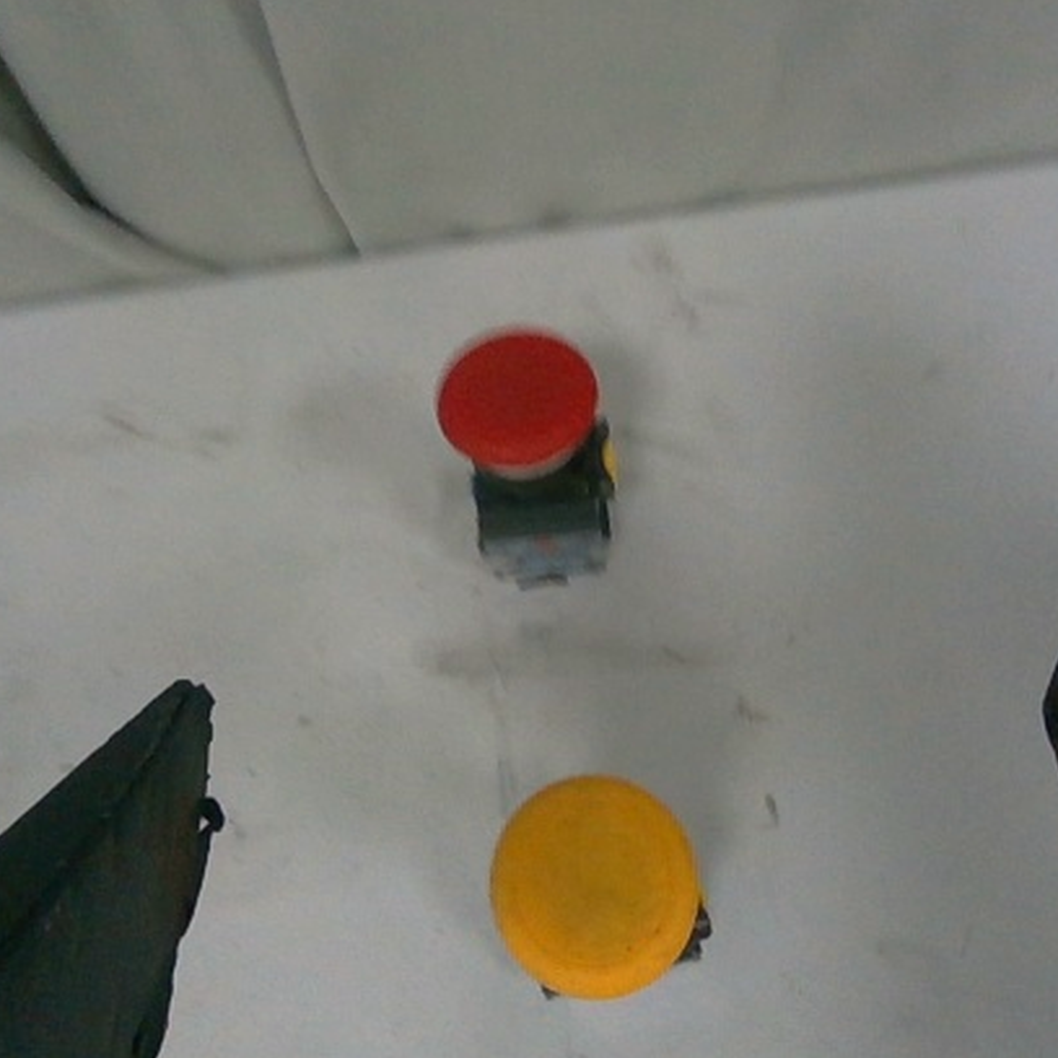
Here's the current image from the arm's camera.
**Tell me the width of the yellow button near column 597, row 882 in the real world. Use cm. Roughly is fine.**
That'd be about 4 cm.

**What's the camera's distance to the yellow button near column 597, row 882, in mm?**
Maybe 184 mm.

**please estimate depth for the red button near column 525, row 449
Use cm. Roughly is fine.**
Roughly 23 cm.

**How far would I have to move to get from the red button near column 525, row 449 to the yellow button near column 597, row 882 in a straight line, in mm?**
Looks like 94 mm.

